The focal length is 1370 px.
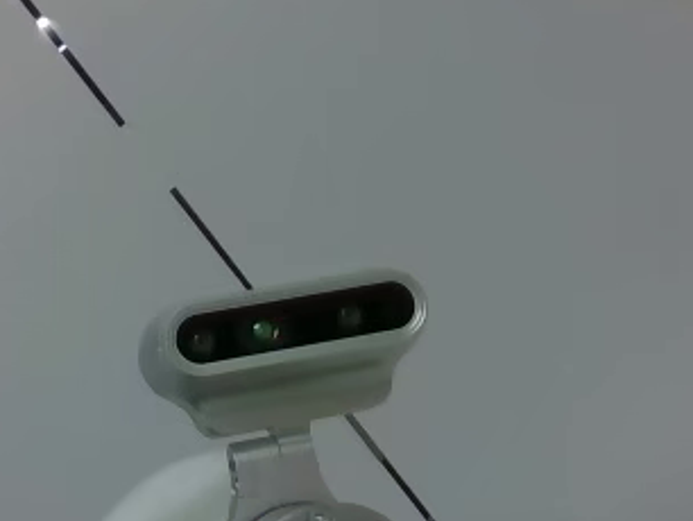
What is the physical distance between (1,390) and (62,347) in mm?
44

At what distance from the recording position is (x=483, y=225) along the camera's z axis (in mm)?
823

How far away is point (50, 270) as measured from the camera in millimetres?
802

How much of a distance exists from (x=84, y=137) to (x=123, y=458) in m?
0.192

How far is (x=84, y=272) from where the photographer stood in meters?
0.804

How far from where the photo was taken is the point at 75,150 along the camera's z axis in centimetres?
79.9

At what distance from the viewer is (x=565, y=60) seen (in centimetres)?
81.7

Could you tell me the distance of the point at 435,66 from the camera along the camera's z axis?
814mm

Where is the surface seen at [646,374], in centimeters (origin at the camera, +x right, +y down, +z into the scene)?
(18.1, 6.9, 83.5)

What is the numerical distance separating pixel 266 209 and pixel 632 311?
0.229 m

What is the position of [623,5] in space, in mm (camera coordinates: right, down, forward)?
(161, -148, 815)

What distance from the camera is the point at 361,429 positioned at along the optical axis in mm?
829

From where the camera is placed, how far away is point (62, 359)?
805mm

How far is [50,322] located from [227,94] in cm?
17.0

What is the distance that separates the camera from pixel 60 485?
809 millimetres

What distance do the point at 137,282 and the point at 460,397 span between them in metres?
0.207

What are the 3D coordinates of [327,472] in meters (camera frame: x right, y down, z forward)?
(-0.012, 0.129, 0.830)

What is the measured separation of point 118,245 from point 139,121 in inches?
2.91
